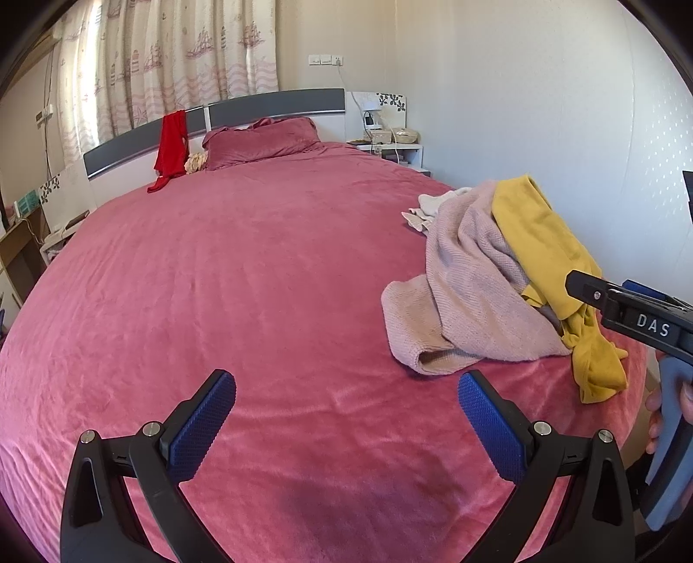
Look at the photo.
Query: I'd like the distance from the camera to the yellow garment at (542, 234).
Result: ~0.289 metres
Query: What's the depth of the spot at pixel (424, 113) in this frame?
Result: ~1.643 metres
Query: Can you tell how far the spot at pixel (439, 106) is from the camera?
Result: ~1.487 metres
Query: Quick one: depth of the spot at pixel (521, 134)?
Result: ~1.050 metres
